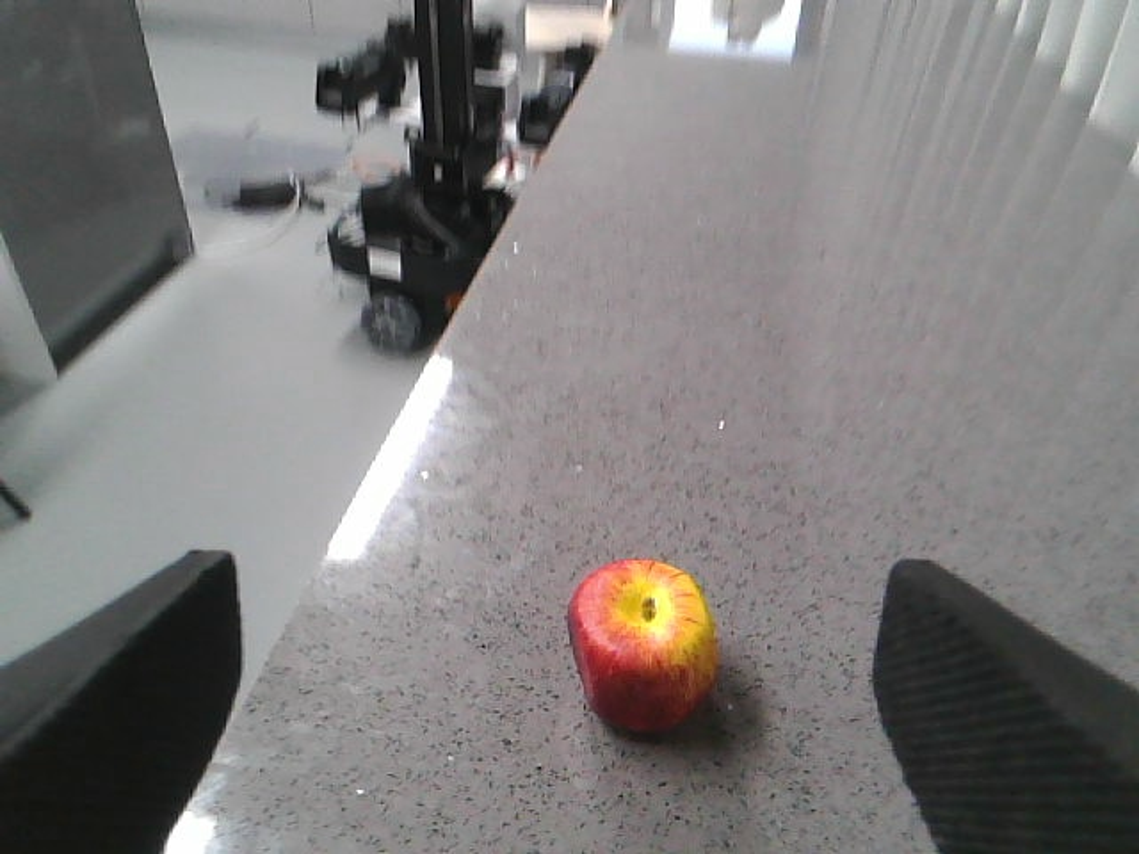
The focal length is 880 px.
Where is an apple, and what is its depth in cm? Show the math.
Location: (643, 627)
Edges: (624, 561), (666, 729)
Span in the image = sqrt((666 - 624)^2 + (729 - 561)^2) = 173 px
Actual span: about 7.7 cm
Distance from the camera = focal length * actual span / span in the image = 880 * 7.7 / 173 = 39.2 cm
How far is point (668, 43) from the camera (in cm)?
136.4
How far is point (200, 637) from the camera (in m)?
0.105
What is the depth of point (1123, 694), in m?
0.085
